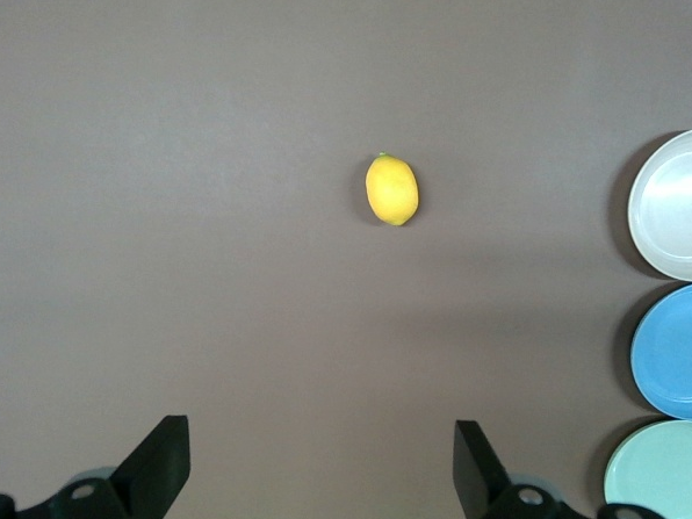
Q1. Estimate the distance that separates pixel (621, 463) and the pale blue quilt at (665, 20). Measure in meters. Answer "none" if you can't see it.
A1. none

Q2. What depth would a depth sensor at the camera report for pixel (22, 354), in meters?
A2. 0.648

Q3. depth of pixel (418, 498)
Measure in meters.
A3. 0.662

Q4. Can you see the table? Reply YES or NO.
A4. YES

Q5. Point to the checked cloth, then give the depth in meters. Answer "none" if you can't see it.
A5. none

